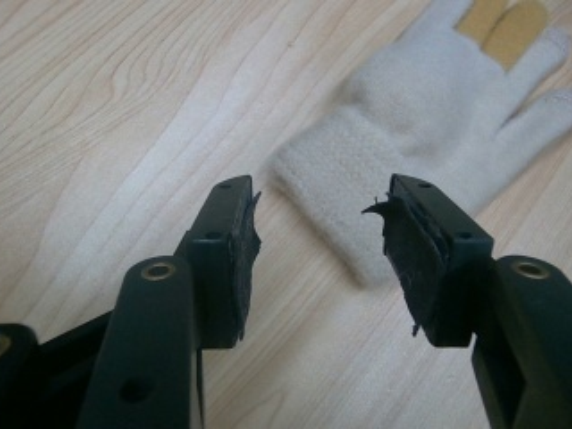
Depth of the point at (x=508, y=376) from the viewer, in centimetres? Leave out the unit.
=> 6.7
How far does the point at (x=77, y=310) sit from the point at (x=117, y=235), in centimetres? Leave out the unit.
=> 3.3
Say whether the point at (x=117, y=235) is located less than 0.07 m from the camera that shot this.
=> No
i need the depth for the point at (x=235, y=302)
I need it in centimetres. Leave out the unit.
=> 8.2
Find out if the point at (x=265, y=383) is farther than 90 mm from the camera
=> Yes
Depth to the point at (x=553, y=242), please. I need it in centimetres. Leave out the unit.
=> 18.4
